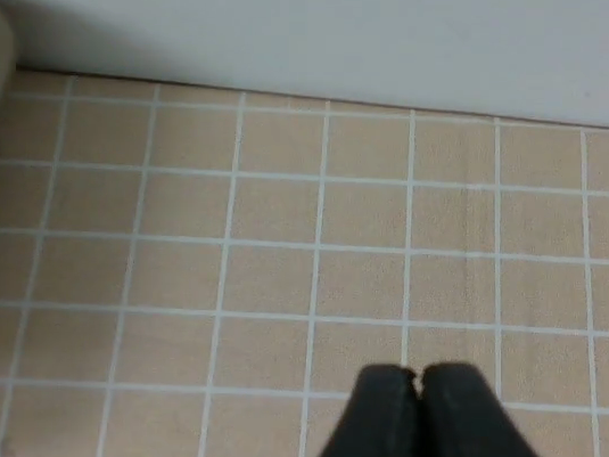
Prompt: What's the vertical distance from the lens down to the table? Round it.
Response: About 20 inches

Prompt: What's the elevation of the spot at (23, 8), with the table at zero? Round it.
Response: About 2 inches

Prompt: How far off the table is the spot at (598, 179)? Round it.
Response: About 0 inches

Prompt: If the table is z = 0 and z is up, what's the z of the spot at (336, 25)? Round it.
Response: About 3 inches

